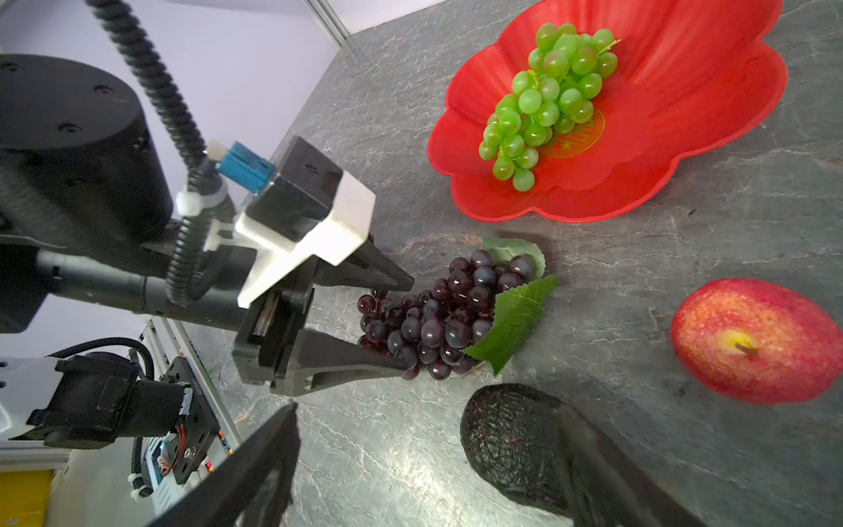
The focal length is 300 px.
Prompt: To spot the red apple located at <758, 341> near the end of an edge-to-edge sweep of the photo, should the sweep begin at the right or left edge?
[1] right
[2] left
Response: 2

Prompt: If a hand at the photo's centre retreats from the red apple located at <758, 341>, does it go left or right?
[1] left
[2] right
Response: 1

